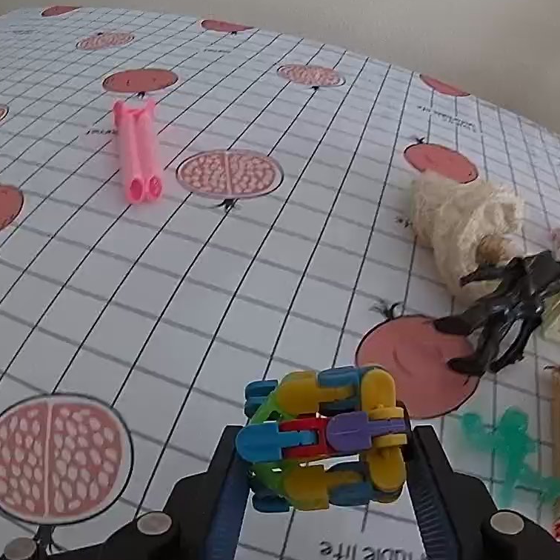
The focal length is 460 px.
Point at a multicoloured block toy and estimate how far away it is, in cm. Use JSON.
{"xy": [308, 415], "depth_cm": 10.9}
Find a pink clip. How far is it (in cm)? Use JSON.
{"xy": [135, 121], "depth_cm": 27.5}
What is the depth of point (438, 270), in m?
0.28
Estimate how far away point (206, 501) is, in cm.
8.3
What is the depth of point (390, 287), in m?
0.26
